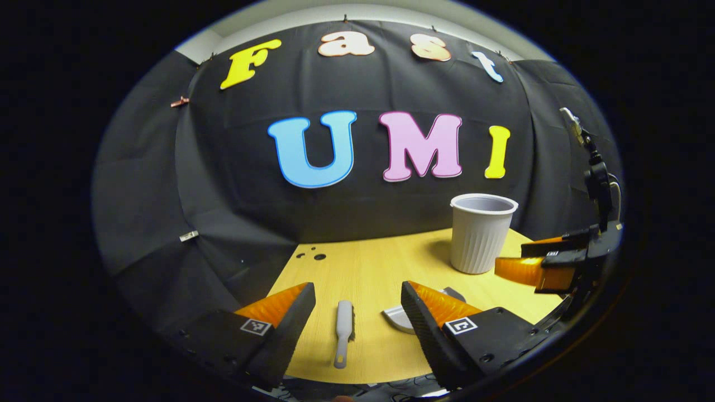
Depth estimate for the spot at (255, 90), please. 50.0 centimeters
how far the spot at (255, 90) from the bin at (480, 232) 98.2 centimeters
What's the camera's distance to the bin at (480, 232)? 41.2 centimeters
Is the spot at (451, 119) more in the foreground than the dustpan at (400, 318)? no
